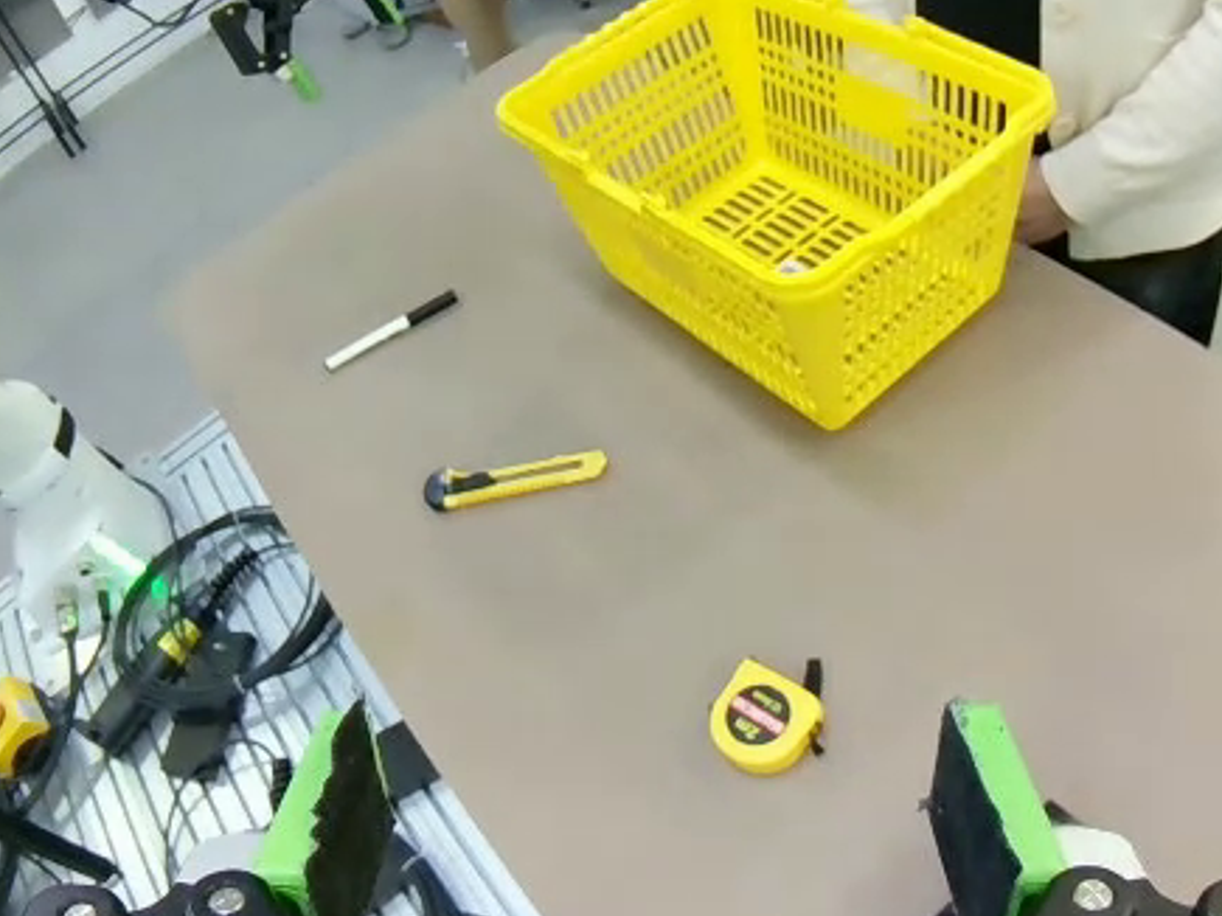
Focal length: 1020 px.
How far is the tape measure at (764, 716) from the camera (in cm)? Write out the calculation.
Real size ≈ 6.6 cm
Opposite edges: (712, 716), (824, 716)
Apparent size = 824 - 712 = 112 px
Depth = focal length · real size / apparent size = 1020 · 6.6 / 112 = 60.1 cm
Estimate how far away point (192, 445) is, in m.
1.107
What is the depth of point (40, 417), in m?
0.863
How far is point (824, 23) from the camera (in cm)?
74.8
